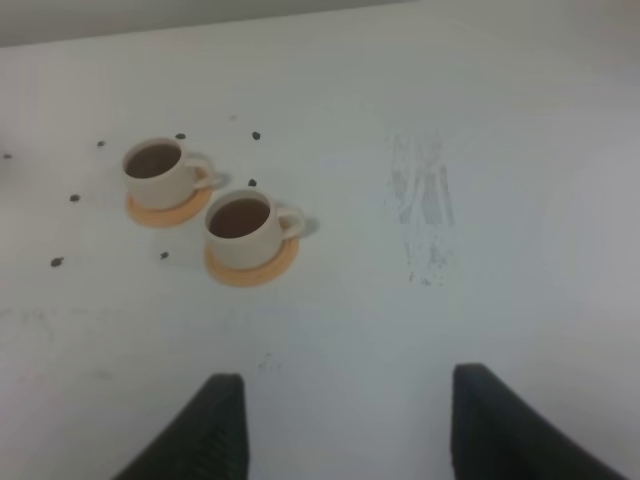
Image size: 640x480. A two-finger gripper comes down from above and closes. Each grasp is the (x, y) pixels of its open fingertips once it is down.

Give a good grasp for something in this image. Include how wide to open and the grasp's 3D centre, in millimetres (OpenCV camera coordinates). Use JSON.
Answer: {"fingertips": [[126, 211], [202, 156]], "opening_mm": 81, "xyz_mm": [-127, -51, 504]}

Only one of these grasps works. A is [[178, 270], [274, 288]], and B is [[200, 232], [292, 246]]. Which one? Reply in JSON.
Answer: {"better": "B", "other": "slips"}

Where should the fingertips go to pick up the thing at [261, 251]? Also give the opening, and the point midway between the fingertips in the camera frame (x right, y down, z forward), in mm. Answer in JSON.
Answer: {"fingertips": [[201, 255], [315, 220]], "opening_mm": 90, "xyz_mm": [-44, -5, 456]}

